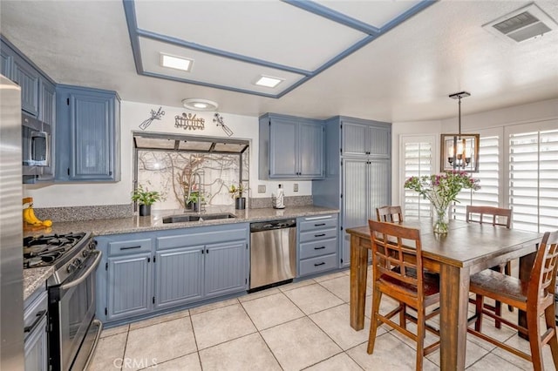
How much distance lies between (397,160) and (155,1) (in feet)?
13.2

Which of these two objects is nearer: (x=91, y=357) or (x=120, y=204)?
(x=91, y=357)

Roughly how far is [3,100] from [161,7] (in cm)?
87

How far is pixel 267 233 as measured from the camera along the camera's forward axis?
3.11 metres

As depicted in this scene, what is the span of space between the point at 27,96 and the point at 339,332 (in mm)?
3202

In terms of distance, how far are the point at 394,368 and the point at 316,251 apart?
1.75 m

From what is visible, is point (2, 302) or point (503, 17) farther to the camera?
point (503, 17)

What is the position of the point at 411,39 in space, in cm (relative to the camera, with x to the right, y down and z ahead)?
(87, -96, 164)

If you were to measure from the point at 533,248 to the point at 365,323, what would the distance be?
1542 millimetres

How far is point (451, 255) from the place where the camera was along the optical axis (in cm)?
167

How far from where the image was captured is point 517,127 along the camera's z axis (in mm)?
3295

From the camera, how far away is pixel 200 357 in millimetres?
2000

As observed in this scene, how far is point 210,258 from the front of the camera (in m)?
2.77

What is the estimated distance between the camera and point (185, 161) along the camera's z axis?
3490 mm

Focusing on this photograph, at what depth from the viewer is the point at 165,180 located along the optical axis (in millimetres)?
3383

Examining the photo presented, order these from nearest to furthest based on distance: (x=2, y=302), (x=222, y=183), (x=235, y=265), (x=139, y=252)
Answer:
(x=2, y=302) → (x=139, y=252) → (x=235, y=265) → (x=222, y=183)

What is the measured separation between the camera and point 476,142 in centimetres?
254

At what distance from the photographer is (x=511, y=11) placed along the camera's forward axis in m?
1.38

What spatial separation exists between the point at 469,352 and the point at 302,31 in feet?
9.02

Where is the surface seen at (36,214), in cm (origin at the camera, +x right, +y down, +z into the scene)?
(-247, 30, 255)

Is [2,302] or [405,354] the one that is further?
[405,354]

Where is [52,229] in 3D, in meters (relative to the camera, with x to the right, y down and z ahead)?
(-2.08, 0.41, 2.31)

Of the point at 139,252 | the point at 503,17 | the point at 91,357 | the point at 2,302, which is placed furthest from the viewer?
the point at 139,252
